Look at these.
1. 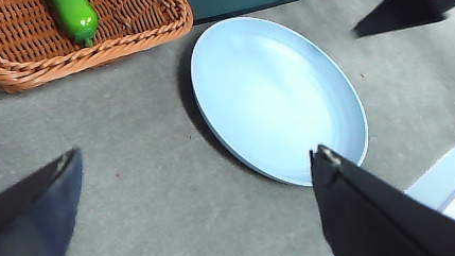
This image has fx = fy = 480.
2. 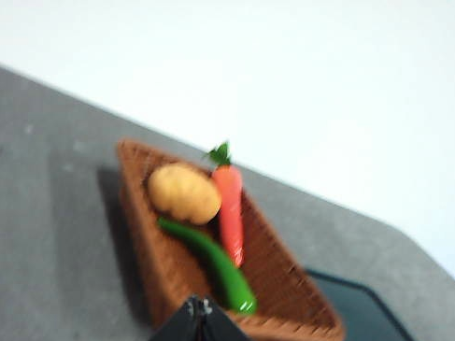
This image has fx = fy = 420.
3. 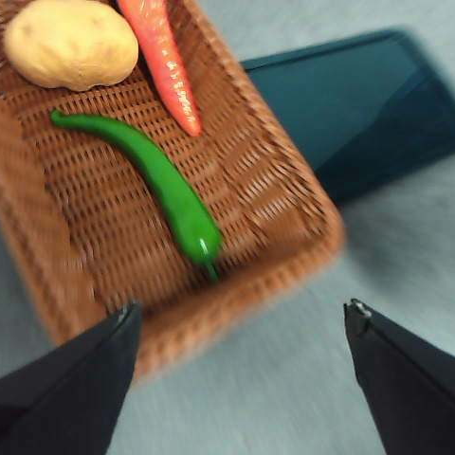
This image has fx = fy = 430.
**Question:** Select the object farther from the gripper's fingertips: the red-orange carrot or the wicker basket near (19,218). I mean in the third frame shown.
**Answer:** the red-orange carrot

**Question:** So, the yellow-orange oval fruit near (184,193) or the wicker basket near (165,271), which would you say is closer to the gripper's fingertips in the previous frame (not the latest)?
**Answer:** the wicker basket

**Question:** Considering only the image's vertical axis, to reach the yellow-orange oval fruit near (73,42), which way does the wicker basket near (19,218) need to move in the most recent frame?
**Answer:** up

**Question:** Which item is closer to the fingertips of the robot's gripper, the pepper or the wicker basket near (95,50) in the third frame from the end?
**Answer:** the wicker basket

